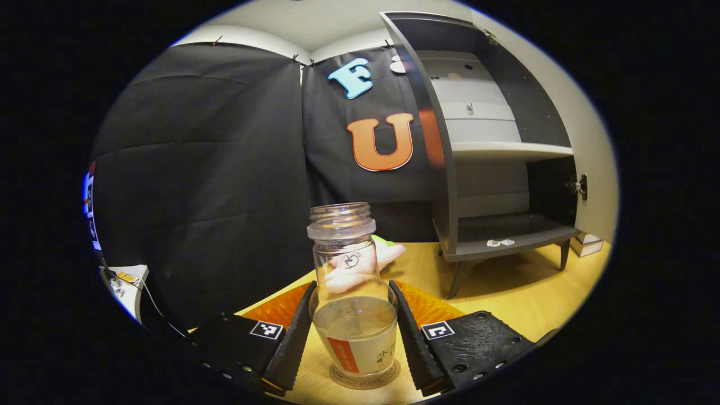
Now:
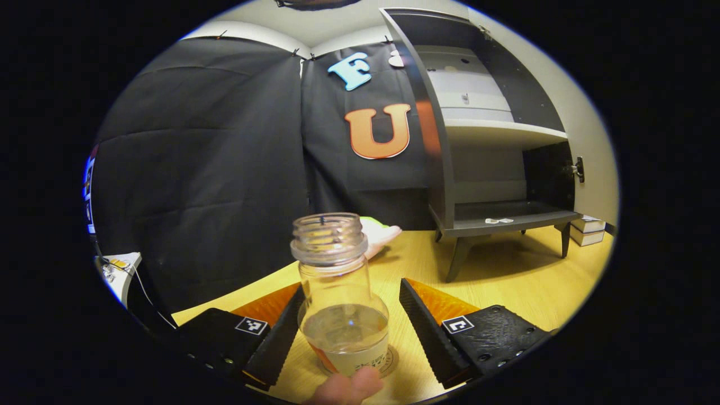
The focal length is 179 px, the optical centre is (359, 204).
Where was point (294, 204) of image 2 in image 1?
[298, 217]
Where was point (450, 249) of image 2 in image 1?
[453, 266]
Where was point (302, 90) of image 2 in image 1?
[303, 99]
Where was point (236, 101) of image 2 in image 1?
[236, 112]
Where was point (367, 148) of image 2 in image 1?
[370, 159]
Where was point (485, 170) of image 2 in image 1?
[488, 184]
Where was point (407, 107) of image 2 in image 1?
[410, 116]
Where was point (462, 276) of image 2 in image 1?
[463, 292]
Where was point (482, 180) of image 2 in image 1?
[485, 194]
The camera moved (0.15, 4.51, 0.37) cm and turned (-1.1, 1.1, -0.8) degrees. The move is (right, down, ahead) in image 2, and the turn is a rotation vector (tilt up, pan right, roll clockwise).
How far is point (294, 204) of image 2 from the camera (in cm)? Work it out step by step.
In image 1: (298, 217)
Lens distortion: small
Without the rotation = (298, 217) rotated by (1.1, -1.1, 0.8) degrees = (294, 213)
Parallax in y = 213 − 204 = 9 px, too small to triangulate
Depth by eye ≈ 78.7 cm
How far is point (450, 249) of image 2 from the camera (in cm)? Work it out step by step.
In image 1: (453, 266)
Lens distortion: too large to triangulate
Depth by eye ≈ 45.4 cm
